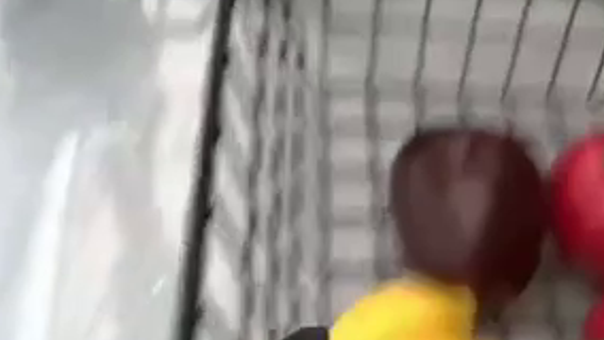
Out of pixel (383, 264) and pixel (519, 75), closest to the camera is pixel (383, 264).
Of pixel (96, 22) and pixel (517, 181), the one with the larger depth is pixel (96, 22).
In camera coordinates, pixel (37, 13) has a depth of 40.7 centimetres.
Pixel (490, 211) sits 25.3 centimetres from the camera.
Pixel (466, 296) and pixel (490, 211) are 3.3 centimetres apart.
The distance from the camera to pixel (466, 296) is 25.0 centimetres.
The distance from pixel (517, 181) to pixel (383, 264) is 7.7 centimetres.
